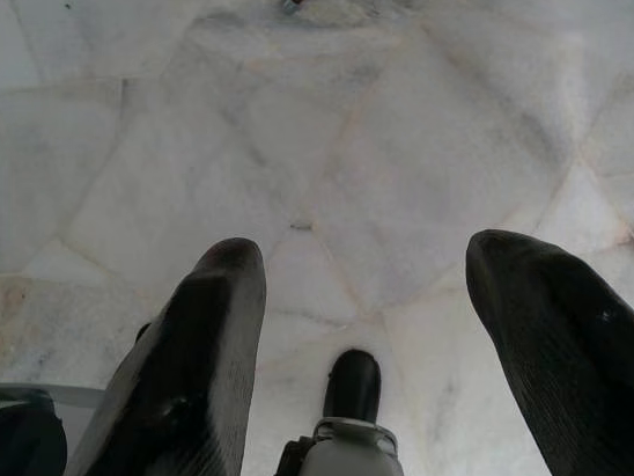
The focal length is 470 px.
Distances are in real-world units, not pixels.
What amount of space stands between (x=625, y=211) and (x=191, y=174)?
63.5 cm

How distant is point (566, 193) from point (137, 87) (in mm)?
697

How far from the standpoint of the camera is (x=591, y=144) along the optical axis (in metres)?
0.664

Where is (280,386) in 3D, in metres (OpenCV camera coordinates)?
(-0.051, 0.209, 0.669)

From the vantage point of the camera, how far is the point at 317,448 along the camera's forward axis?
293mm

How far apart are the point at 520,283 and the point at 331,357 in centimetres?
60.9

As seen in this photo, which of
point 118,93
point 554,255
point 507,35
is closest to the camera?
point 554,255

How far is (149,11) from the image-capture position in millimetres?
808

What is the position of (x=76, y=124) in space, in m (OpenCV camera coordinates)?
(-0.410, -0.193, 0.791)

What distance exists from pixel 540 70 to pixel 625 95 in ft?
0.404

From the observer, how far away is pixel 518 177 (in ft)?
2.193

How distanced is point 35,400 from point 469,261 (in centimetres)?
36.7

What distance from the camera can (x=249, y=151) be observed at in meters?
0.724

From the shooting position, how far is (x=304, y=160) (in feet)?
2.330

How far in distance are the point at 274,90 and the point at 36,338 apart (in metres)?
0.533

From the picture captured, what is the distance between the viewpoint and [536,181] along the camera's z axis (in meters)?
0.665

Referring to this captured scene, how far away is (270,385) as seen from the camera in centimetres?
67.1

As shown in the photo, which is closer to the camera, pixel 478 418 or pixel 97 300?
pixel 478 418

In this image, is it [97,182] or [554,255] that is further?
[97,182]

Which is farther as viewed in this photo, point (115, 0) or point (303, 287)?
point (115, 0)

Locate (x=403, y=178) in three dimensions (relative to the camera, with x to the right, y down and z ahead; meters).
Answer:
(0.127, -0.087, 0.688)

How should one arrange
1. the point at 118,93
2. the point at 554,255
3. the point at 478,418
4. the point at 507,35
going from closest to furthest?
the point at 554,255 → the point at 478,418 → the point at 507,35 → the point at 118,93

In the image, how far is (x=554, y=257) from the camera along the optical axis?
77 mm
